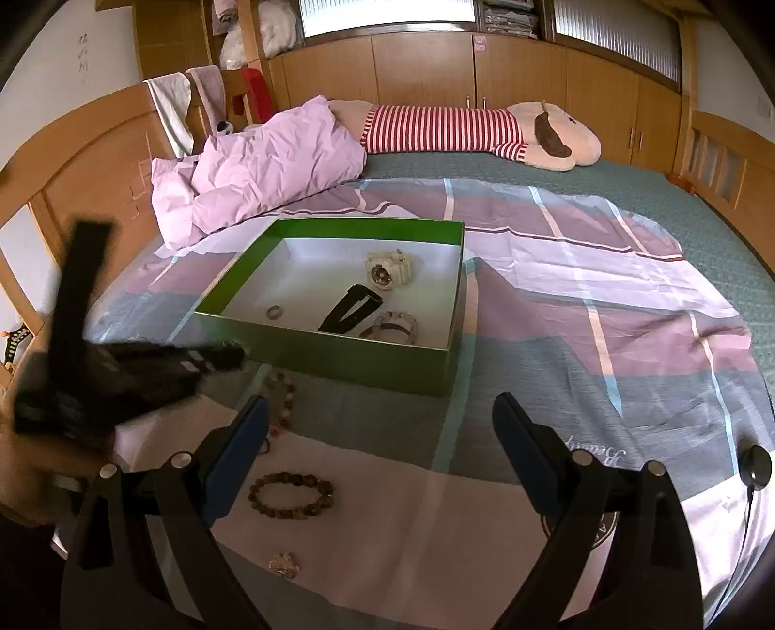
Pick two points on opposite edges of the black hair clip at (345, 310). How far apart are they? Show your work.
Real span ≈ 3.4 cm
Edge pixels: (337, 303), (360, 322)
Apparent span = √((360 − 337)² + (322 − 303)²) = 30 px
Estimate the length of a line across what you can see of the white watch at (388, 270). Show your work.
Real span ≈ 5.6 cm
Edge pixels: (367, 273), (412, 267)
Apparent span = √((412 − 367)² + (273 − 267)²) = 45 px
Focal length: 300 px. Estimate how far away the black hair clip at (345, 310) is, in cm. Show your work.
Distance = focal length × real span ÷ apparent span = 300 × 3.4 ÷ 30 = 34.0 cm
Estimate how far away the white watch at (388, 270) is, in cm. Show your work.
Distance = focal length × real span ÷ apparent span = 300 × 5.6 ÷ 45 = 37.3 cm
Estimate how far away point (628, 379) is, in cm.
23.5
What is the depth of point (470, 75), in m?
0.816
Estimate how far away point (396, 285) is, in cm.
36.8
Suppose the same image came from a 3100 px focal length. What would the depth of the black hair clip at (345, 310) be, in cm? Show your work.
Distance = focal length × real span ÷ apparent span = 3100 × 3.4 ÷ 30 = 351.3 cm
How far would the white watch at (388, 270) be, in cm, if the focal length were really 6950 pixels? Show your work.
Distance = focal length × real span ÷ apparent span = 6950 × 5.6 ÷ 45 = 864.9 cm
